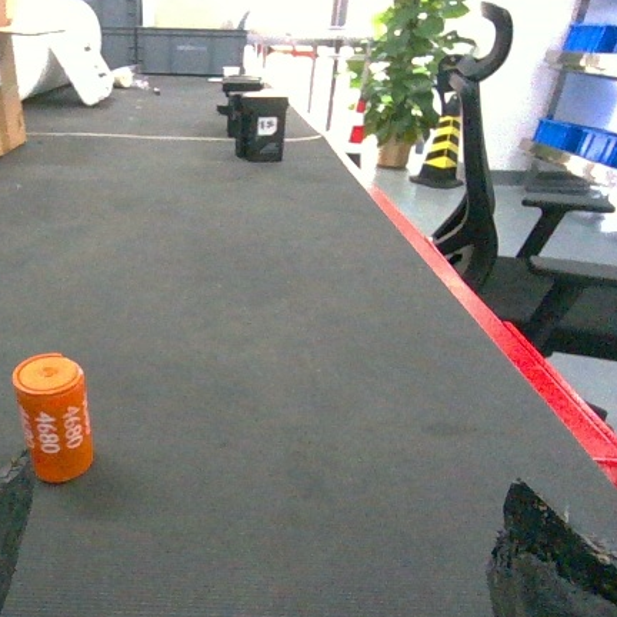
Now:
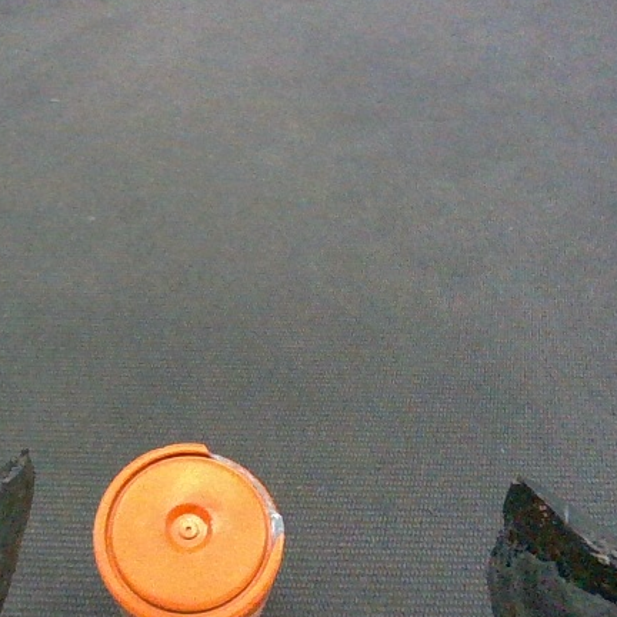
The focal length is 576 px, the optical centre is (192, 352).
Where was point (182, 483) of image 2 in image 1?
[49, 361]
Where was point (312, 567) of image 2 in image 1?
[121, 447]
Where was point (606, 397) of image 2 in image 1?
[290, 392]
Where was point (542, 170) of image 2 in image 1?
[303, 304]
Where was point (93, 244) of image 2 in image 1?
[42, 330]
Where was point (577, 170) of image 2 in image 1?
[323, 304]
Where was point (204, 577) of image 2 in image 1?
[50, 382]
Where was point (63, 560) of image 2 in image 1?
[3, 443]
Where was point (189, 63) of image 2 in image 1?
[118, 250]
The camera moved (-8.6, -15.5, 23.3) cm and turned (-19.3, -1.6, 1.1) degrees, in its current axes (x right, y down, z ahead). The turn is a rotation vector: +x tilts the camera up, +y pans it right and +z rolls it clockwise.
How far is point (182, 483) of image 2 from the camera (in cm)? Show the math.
In image 1: (49, 361)
Lens distortion: small
Corrected for the turn = (49, 361) rotated by (19.3, 1.6, -1.1) degrees = (57, 164)
Shift in y = 164 − 483 = -319 px
Pixels from centre = 164 − 352 = -188 px
Depth = (focal length × move down − pixels from centre × move ahead) ÷ shift = (576 × (-15.5) − (-188) × 23.3) ÷ (-319) = (-8928 − (-4380.4)) ÷ (-319) = -4547.6 ÷ (-319) = 14.3 cm
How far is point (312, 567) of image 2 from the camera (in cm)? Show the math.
In image 1: (121, 447)
Lens distortion: small
Corrected for the turn = (121, 447) rotated by (19.3, 1.6, -1.1) degrees = (137, 252)
Shift in y = 252 − 567 = -315 px
Pixels from centre = 252 − 352 = -100 px
Depth = (focal length × move down − pixels from centre × move ahead) ÷ shift = (576 × (-15.5) − (-100) × 23.3) ÷ (-315) = (-8928 − (-2330)) ÷ (-315) = -6598 ÷ (-315) = 20.9 cm
